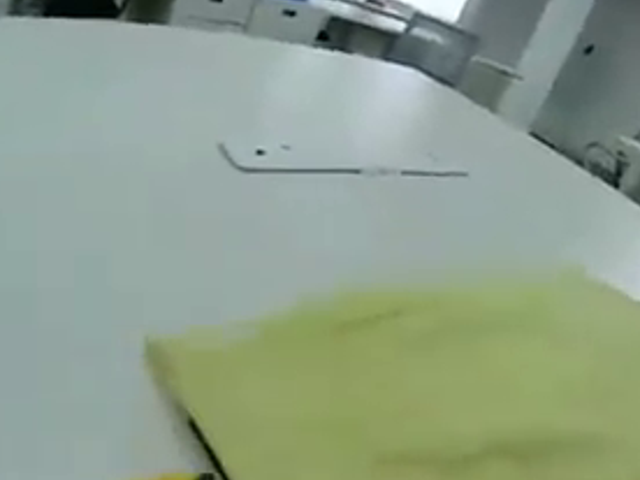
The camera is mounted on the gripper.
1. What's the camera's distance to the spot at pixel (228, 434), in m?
0.176 meters
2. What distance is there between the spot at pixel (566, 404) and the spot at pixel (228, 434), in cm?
18.4 centimeters
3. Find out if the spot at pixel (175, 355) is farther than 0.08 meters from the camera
yes
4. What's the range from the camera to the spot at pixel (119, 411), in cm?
17.7 centimeters
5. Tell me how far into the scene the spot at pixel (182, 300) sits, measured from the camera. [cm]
24.4 centimeters
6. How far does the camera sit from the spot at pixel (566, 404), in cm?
23.6 centimeters
